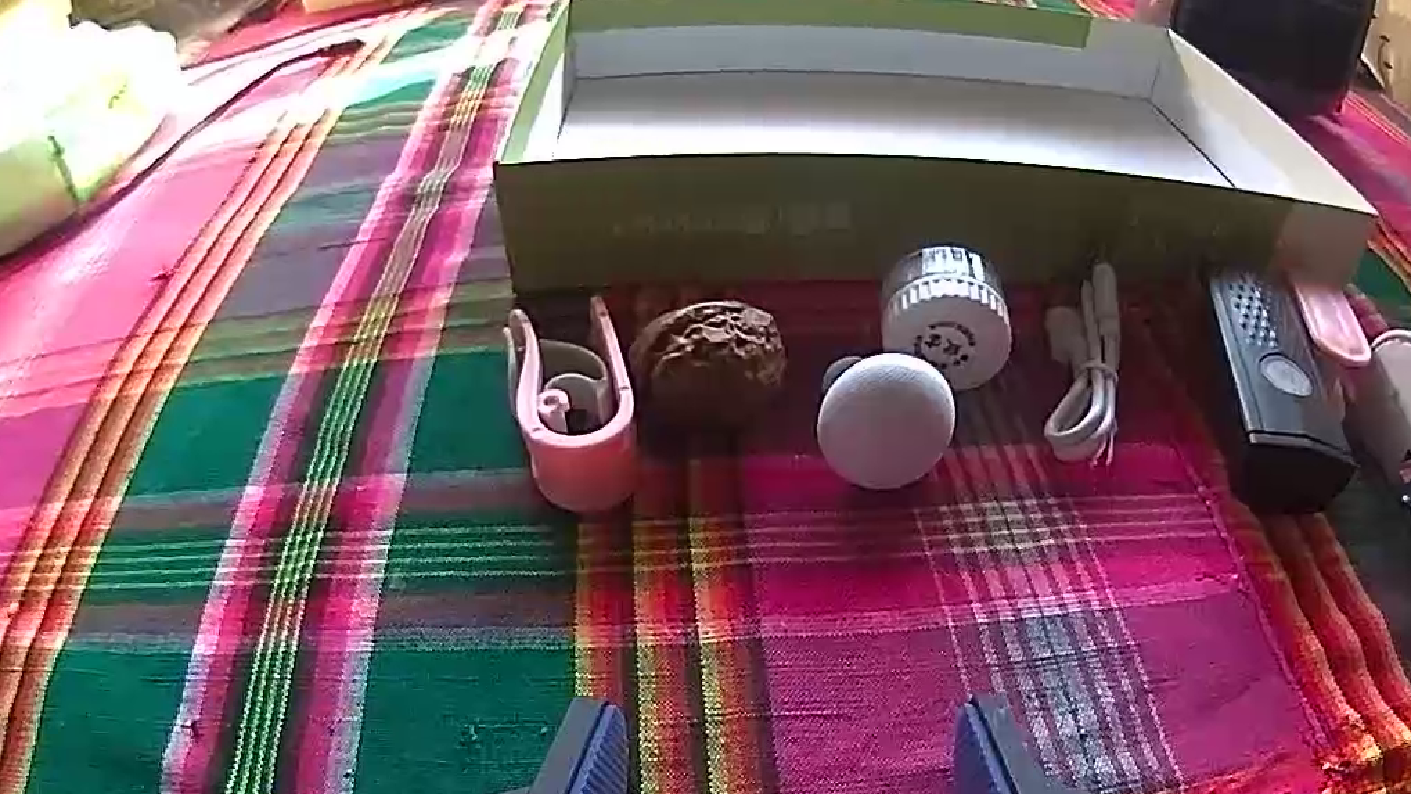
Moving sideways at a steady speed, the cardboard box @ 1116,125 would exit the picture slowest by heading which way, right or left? left
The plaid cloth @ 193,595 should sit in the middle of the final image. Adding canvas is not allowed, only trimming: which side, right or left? right
